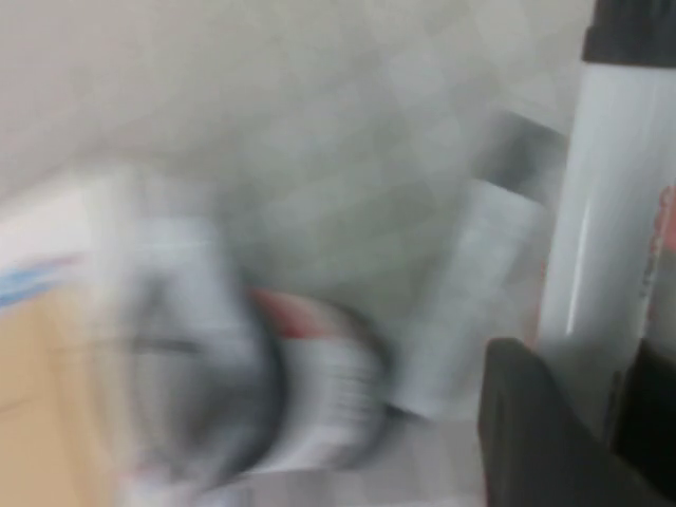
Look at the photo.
Q: I'd like the distance from the camera to point (293, 38). (in cm)
A: 37.4 centimetres.
Q: Work out whether point (392, 210) or point (186, 137) is the more distant one.
A: Point (186, 137).
Q: From where this photo was taken, how far away is point (40, 169) in cm?
A: 49.5 centimetres.
Q: At what distance from the camera does point (472, 467) appear in cm?
A: 28.0 centimetres.
Q: Check whether the distance from the camera to point (369, 175) is below 10 centimetres.
A: No.
Q: Give the depth of point (43, 26) relative to the camera. (in cm)
A: 50.7 centimetres.
